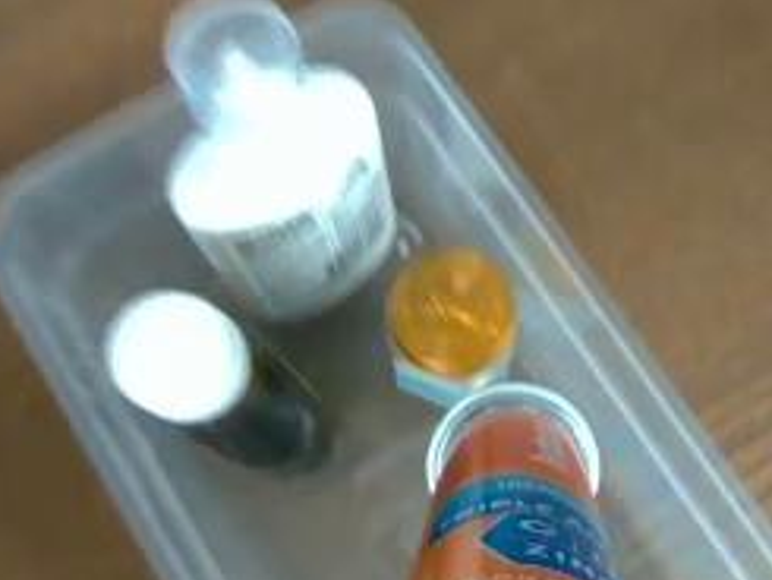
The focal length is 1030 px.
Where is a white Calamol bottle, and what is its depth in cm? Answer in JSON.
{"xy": [275, 181], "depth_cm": 27.6}
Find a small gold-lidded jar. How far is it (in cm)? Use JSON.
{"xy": [449, 294], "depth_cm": 31.7}
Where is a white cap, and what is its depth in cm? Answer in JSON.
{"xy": [178, 348], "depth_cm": 24.9}
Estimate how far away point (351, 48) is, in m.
0.29
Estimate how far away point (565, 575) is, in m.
0.10
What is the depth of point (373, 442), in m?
0.36
